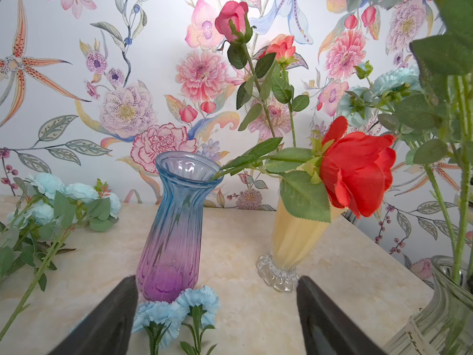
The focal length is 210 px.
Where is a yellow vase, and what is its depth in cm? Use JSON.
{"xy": [296, 232], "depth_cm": 37.6}
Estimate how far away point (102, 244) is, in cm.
41.7
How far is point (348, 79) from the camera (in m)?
0.608
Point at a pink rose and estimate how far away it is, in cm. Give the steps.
Pixel: (234, 11)
Endpoints: (215, 19), (245, 23)
Apparent size = √((245 - 215)² + (23 - 19)²) = 30 px
True size ≈ 4.9 cm
Depth = focal length · true size / apparent size = 210 · 4.9 / 30 = 34.3 cm
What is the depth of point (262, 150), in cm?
24.6
